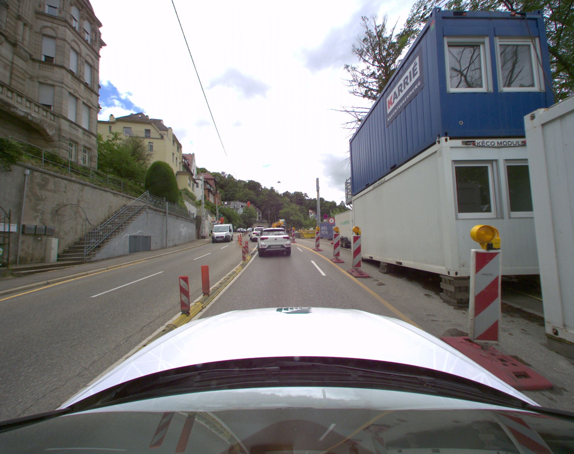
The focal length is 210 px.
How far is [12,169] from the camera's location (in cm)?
866

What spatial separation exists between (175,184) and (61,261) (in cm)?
1321

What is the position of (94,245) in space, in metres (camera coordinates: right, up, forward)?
(-10.34, -1.05, 11.30)

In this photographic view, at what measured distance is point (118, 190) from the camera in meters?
15.2

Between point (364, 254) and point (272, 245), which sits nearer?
point (364, 254)

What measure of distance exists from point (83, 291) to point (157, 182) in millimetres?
17543

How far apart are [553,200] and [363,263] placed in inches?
253

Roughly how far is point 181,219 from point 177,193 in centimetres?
290

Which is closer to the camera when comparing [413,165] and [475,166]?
[475,166]

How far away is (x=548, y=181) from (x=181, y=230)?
24.1 metres

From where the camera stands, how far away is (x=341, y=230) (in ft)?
52.8

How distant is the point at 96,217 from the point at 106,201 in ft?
4.16

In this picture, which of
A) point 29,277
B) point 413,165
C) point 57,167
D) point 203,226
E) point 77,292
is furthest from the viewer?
point 203,226

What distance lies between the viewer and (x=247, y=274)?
23.4 feet

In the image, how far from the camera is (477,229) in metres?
4.36

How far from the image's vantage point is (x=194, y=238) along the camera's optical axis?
2764 centimetres

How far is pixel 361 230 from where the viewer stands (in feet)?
30.3

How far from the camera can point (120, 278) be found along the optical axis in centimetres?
752

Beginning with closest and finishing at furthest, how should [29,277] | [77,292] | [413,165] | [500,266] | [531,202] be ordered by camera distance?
[531,202] → [500,266] → [413,165] → [77,292] → [29,277]

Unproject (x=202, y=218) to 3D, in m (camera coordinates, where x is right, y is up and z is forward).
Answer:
(-13.09, 1.01, 31.67)

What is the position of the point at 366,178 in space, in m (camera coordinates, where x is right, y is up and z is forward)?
(3.01, 1.86, 8.51)

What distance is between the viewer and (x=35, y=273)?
8034mm

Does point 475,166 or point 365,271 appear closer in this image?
point 475,166
